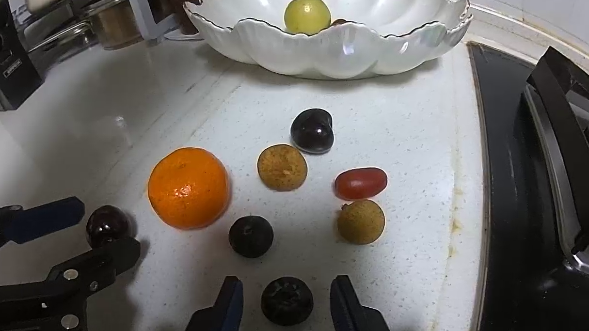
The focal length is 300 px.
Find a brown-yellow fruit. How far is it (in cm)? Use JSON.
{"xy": [361, 218], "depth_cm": 13.7}
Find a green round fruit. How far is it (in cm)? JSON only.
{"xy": [307, 15], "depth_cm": 25.3}
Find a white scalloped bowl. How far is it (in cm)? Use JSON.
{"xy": [391, 17], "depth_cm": 30.1}
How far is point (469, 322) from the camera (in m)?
0.12
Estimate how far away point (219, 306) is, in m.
0.09
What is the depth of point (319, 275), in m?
0.14
